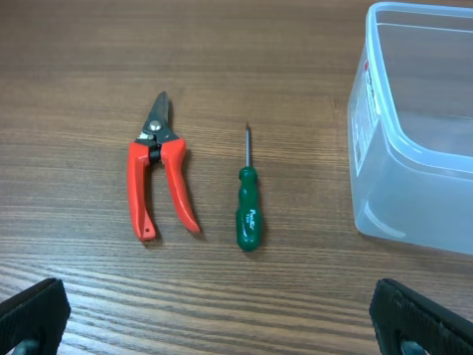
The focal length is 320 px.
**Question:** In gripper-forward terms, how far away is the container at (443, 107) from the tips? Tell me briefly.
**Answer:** 9.8 inches forward.

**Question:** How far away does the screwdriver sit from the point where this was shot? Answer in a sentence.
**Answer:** That's 9.2 inches.

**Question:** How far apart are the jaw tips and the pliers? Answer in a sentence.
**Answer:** That's about 8.2 inches.

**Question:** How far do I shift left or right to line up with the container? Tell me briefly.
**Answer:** About 8.7 inches to the right, I think.

